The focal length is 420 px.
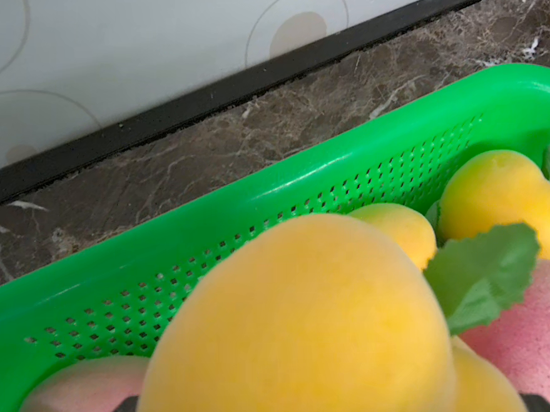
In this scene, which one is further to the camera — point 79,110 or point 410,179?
point 79,110

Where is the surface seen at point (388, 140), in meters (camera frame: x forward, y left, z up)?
(0.202, -0.057, 0.031)

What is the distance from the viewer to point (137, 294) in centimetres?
19.3

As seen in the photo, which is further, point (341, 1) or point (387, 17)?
point (387, 17)

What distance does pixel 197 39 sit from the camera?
1.019 ft

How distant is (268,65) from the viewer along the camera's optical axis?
35.3cm

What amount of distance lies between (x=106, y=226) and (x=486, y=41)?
0.339m

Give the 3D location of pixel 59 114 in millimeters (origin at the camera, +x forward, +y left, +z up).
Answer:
(307, 143, 60)

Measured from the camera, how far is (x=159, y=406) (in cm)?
7.7

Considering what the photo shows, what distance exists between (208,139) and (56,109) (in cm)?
10.1

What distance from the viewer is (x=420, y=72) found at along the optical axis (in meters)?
0.335

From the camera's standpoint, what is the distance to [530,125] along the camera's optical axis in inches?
8.93

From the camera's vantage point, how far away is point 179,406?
0.241ft

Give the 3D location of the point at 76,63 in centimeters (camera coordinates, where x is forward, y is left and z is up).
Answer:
(28.2, 12.3, 8.6)

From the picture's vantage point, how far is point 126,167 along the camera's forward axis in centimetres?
29.6

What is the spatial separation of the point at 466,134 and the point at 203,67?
0.672 feet

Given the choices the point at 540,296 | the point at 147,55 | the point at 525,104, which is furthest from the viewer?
the point at 147,55

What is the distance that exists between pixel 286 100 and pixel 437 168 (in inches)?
5.09

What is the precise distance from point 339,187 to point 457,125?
7.8cm

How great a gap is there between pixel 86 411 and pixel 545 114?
0.261 m

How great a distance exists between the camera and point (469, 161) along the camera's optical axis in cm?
24.2

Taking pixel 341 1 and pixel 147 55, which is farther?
pixel 341 1

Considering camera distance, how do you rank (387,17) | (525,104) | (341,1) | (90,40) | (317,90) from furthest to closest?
(387,17) > (341,1) > (317,90) > (90,40) > (525,104)
